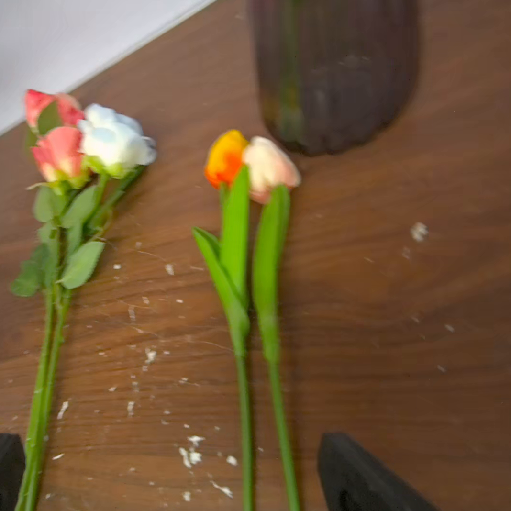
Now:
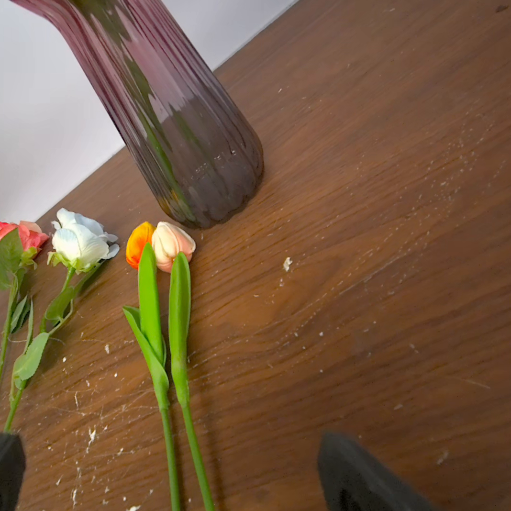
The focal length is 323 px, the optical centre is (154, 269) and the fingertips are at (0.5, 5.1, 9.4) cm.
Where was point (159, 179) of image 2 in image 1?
[277, 65]
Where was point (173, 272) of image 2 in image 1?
[269, 206]
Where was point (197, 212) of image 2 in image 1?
[314, 132]
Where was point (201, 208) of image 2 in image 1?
[322, 129]
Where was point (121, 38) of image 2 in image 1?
out of view
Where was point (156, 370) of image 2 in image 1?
[235, 313]
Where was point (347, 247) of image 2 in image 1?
[510, 232]
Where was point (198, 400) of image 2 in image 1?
[280, 355]
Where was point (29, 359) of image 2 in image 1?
[77, 268]
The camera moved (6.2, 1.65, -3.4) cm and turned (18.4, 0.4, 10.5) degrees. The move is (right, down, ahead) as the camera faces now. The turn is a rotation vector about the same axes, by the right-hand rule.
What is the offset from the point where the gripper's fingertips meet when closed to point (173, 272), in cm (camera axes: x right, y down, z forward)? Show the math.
Same point in image 1: (269, 206)
Lens distortion: small
Corrected for the turn = (269, 206) rotated by (-18.4, -0.4, -10.5) degrees = (260, 291)
Parallax in x = 260 - 173 = 87 px
Pixels from centre = 260 - 154 = 106 px
Depth = (focal length * move right - pixels from centre * move ahead) / parallax = (323 * 6.2 - 106 * (-3.4)) / 87 = (2002.6 - (-360.4)) / 87 = 2363 / 87 = 27.2 cm
Right of the camera = (x - centre x) * depth / focal length = (173 - 154) * 27.2 / 323 = 1.6 cm
Down from the camera = (y - centre y) * depth / focal length = (272 - 269) * 27.2 / 323 = 0.3 cm
Offset = (right, down, depth) - fingertips = (1.6, 0.3, 27.2) - (0.5, 5.1, 9.4) = (1.1, -4.8, 17.8) cm
Between the fingers? no
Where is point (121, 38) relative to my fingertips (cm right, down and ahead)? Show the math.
Same point in image 1: out of view, so can't triangulate
Estimated depth: about 19.9 cm
Right of the camera: about -2.1 cm
Down from the camera: about -13.3 cm
Offset = (right, down, depth) - fingertips = (-2.1, -13.3, 19.9) - (0.5, 5.1, 9.4) = (-2.6, -18.4, 10.5) cm
Between the fingers? no
